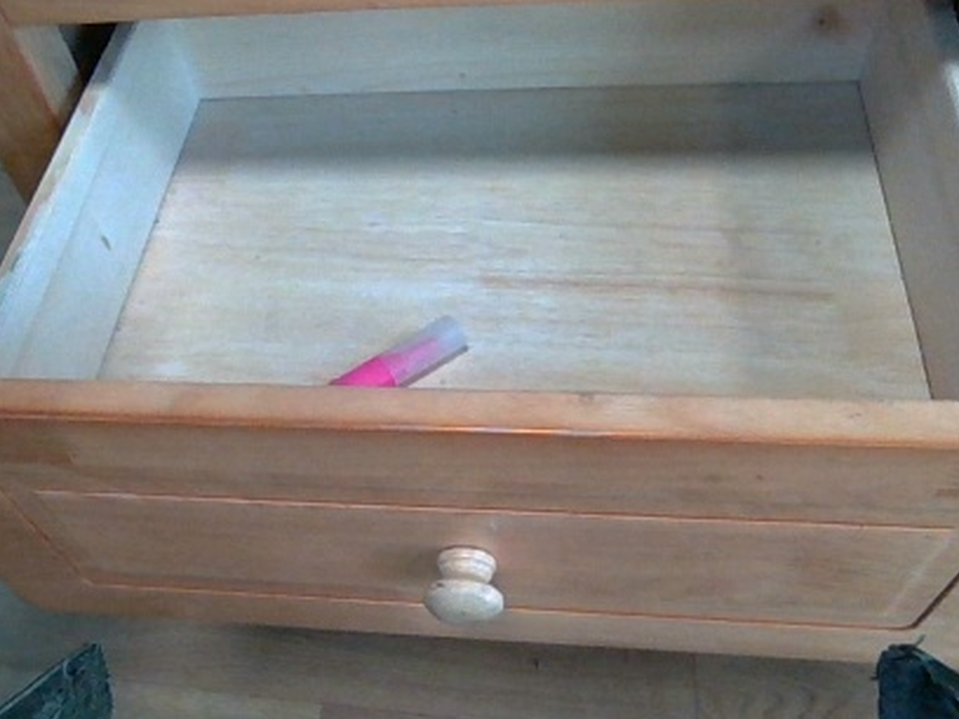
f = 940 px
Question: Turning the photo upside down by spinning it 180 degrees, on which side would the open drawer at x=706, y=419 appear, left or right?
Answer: left

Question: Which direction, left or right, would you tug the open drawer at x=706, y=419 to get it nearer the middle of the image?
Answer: left

